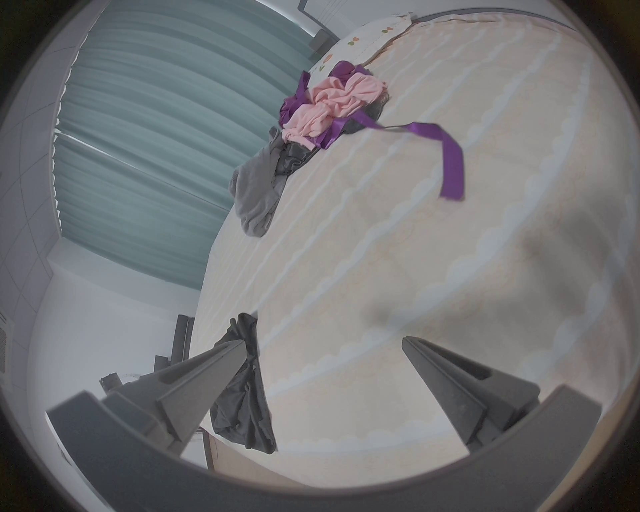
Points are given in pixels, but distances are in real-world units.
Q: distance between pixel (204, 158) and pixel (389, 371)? 178.9 cm
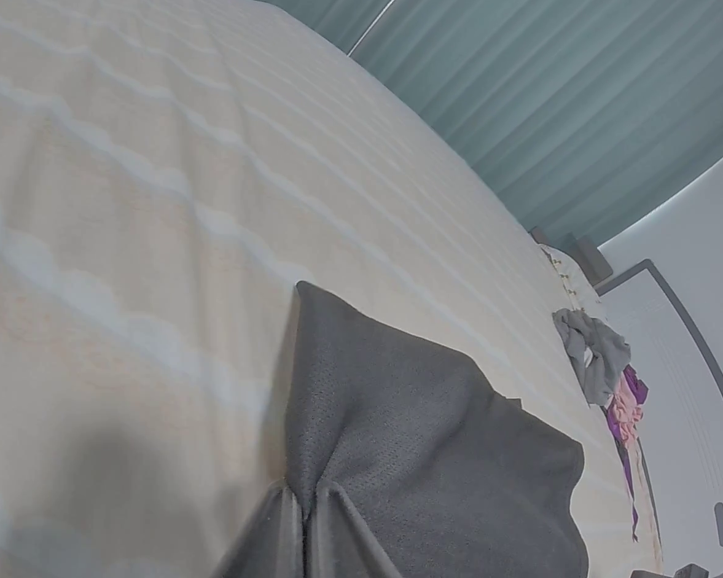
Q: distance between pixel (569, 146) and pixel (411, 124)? 111.0 cm
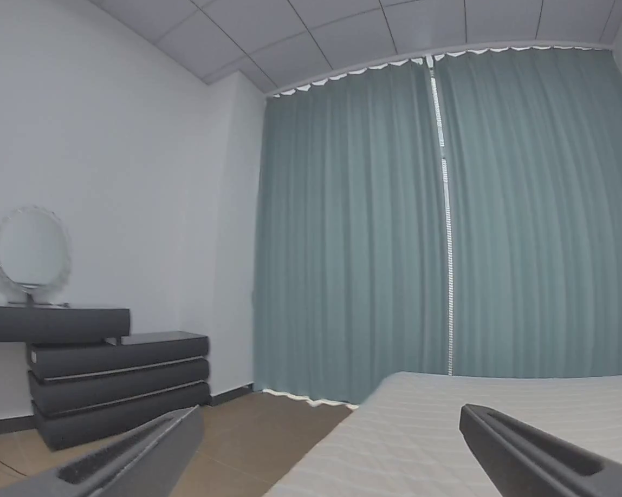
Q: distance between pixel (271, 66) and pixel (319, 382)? 279.7 cm
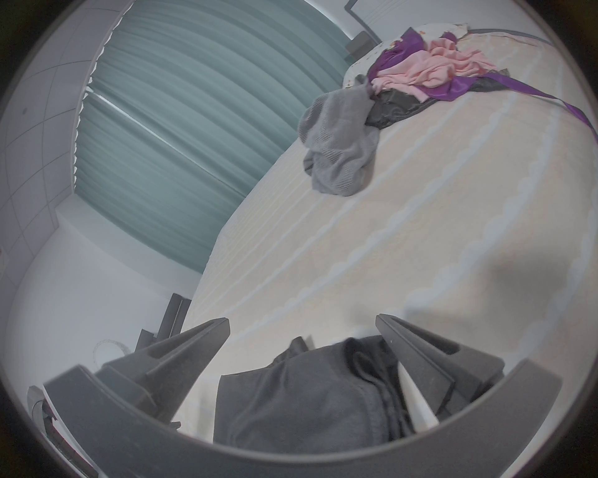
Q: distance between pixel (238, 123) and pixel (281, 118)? 36.5 cm
